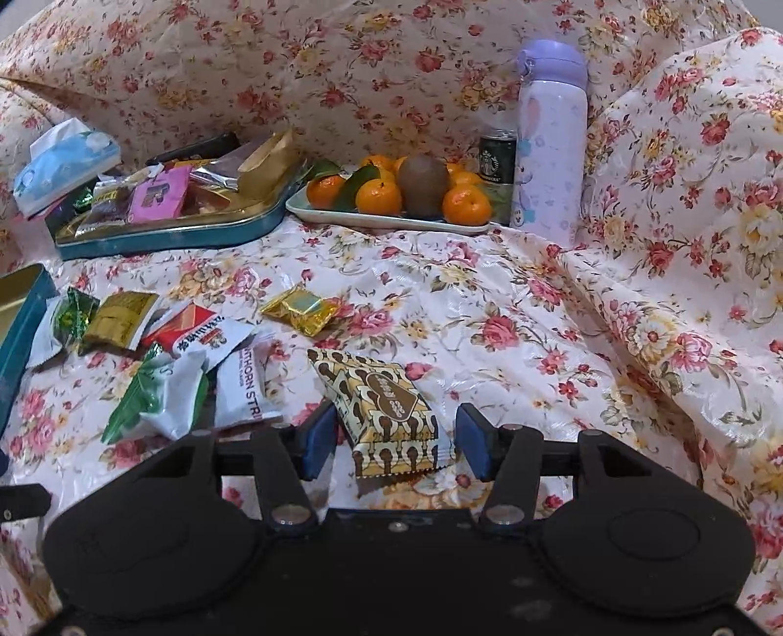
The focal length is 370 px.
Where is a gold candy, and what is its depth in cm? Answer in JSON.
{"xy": [301, 311], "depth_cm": 20.7}
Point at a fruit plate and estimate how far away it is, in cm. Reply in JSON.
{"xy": [392, 220], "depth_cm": 30.1}
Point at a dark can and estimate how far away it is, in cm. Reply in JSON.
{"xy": [497, 159], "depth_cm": 32.4}
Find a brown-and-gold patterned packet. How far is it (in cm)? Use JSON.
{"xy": [387, 406], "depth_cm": 13.6}
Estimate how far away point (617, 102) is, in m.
0.258
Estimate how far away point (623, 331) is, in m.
0.174
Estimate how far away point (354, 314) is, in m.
0.227
